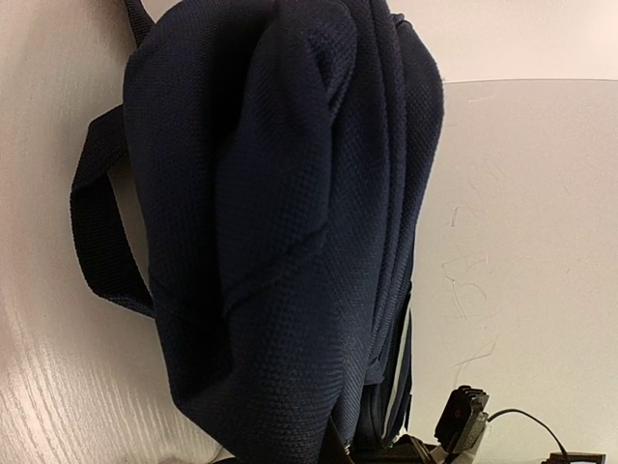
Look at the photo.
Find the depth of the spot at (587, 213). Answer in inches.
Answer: around 20.5 in
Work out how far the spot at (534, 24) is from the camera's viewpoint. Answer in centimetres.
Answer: around 36.4 cm
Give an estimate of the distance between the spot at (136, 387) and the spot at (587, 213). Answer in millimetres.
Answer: around 806 mm
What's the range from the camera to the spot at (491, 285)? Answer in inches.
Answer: around 24.9 in
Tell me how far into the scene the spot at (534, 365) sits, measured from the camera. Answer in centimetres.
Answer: around 58.0 cm
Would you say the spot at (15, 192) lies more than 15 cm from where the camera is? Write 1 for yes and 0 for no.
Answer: 0
